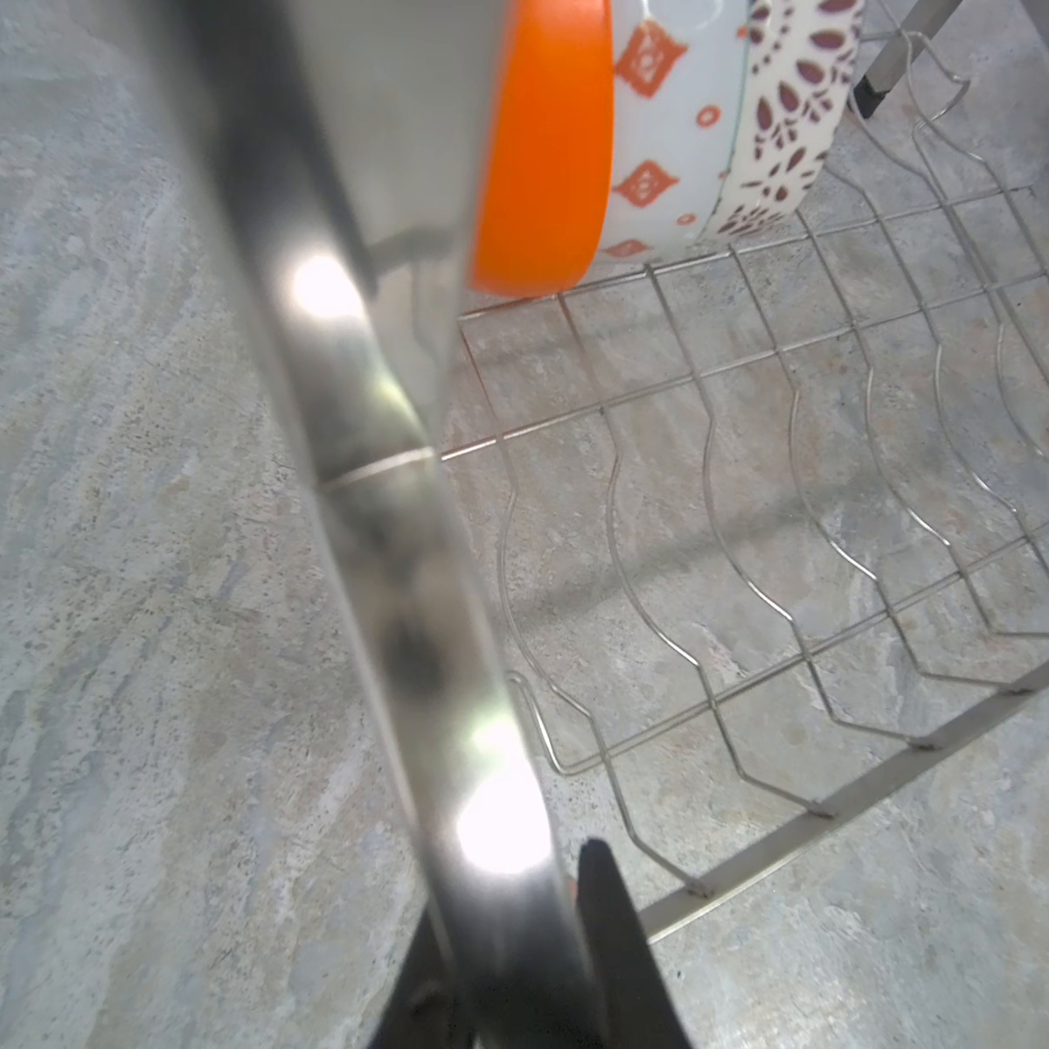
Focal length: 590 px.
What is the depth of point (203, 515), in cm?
19.2
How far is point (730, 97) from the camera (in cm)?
11.6
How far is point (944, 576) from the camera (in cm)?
25.1
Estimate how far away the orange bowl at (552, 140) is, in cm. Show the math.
True size ~ 2.3 cm
Edges: (492, 138), (611, 156)
Apparent size = sqrt((611 - 492)**2 + (156 - 138)**2) = 120 px
Distance from the camera = focal length * true size / apparent size = 590 * 2.3 / 120 = 11.3 cm
